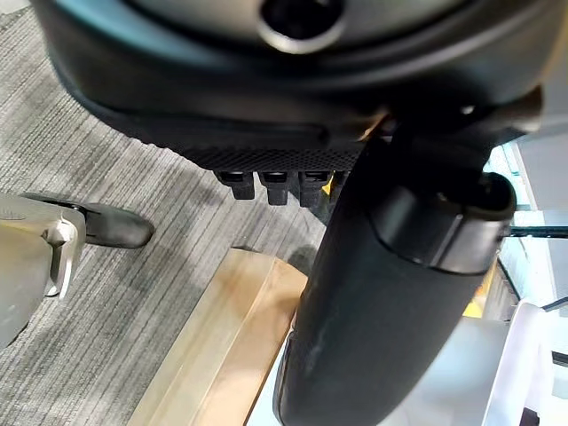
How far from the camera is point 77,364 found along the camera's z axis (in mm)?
441

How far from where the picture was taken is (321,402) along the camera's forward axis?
90mm

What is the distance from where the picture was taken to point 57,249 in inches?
8.94

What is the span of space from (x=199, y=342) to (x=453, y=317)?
490 millimetres

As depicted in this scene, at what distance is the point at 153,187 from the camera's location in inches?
19.47

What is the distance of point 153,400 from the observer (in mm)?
474

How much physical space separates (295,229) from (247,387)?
372 mm

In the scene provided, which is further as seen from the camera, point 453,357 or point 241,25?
point 453,357

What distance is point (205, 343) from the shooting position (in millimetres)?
460

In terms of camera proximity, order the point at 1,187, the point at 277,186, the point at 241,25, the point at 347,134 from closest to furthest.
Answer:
the point at 241,25 < the point at 347,134 < the point at 277,186 < the point at 1,187

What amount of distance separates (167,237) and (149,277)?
0.257ft

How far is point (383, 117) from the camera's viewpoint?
0.185 ft

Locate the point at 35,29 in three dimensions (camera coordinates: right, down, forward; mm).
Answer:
(-419, -315, 415)

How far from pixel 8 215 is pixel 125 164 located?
29.7 centimetres

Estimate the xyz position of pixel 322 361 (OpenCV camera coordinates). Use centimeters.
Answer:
(0.8, 4.2, 8.3)

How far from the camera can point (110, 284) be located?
46.3 centimetres

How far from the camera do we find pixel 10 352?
1.293ft

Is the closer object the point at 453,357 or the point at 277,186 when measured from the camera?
the point at 277,186

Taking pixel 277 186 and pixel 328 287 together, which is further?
pixel 277 186

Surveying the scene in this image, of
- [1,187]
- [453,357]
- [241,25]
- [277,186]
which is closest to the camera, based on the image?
[241,25]

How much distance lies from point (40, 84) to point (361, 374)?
607 millimetres

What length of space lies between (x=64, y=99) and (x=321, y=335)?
0.57 m

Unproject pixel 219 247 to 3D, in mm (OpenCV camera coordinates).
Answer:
(-162, 46, 566)
